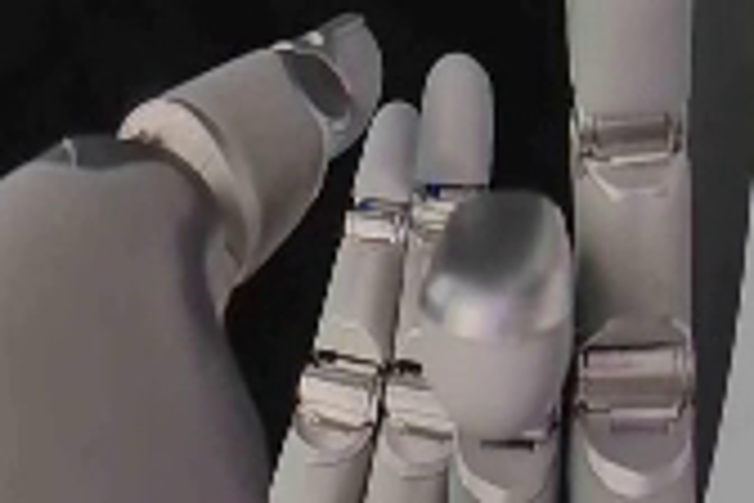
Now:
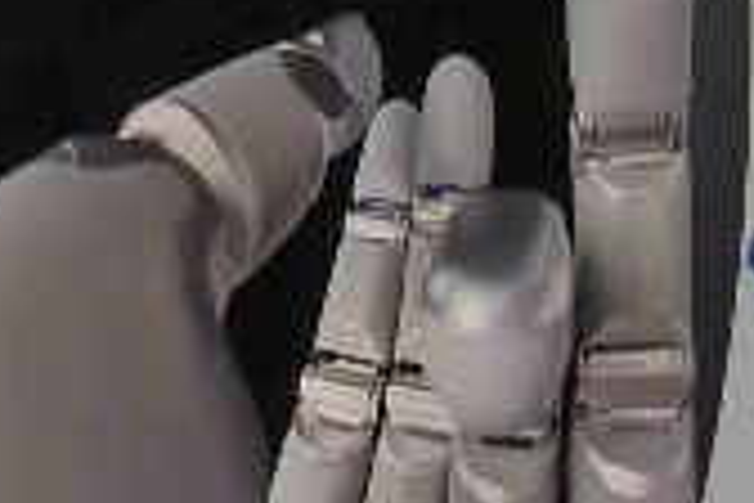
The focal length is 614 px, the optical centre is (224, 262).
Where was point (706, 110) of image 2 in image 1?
[714, 34]
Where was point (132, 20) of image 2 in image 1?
out of view
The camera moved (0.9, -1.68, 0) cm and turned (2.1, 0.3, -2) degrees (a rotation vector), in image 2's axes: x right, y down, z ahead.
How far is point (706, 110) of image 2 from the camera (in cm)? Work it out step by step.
Same point in image 1: (714, 34)
Lens distortion: too large to triangulate
Estimated depth ≈ 30.8 cm
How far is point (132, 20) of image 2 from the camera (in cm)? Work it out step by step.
Same point in image 1: out of view, so can't triangulate
Estimated depth ≈ 64.4 cm
